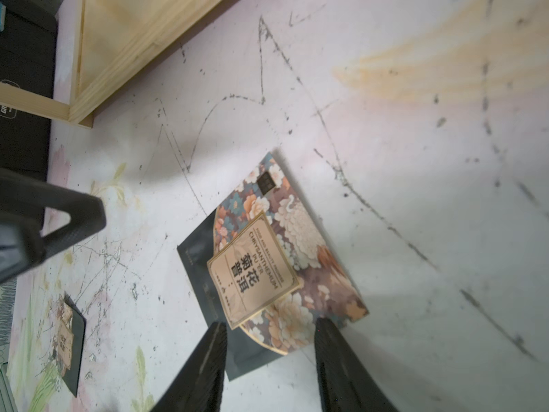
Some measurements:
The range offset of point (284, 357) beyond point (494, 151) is 3.6 cm.
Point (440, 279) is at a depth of 7.9 cm.
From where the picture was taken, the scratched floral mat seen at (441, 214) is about 8.0 cm away.
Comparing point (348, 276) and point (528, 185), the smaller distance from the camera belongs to point (528, 185).
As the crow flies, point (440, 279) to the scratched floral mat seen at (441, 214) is 2.1 cm.
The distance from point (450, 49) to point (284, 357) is 13.3 cm.
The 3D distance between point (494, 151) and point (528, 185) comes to 1.2 cm.
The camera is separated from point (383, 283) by 8.8 cm.
